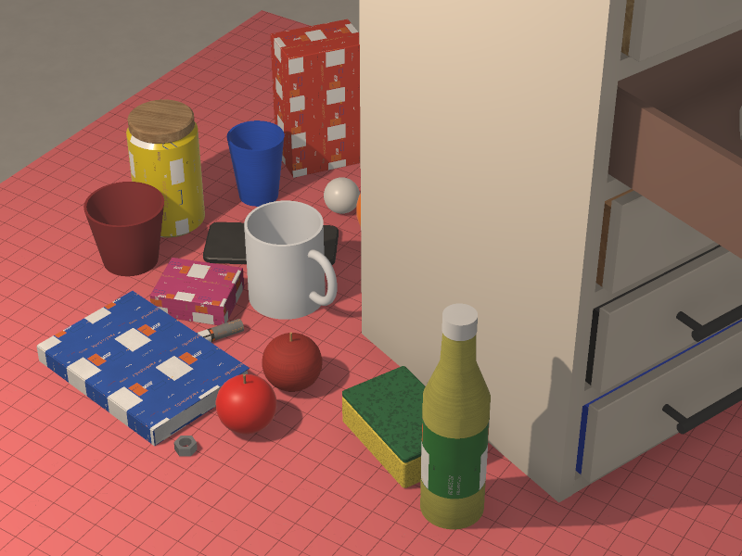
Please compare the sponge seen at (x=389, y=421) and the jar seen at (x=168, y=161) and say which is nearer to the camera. the sponge
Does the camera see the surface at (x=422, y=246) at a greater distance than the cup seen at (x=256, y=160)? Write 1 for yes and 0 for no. 0
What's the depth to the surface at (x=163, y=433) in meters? 1.52m
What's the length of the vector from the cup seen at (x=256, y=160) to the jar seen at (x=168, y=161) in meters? 0.12m
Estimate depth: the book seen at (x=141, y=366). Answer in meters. 1.58m
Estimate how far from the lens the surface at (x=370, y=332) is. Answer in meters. 1.64m
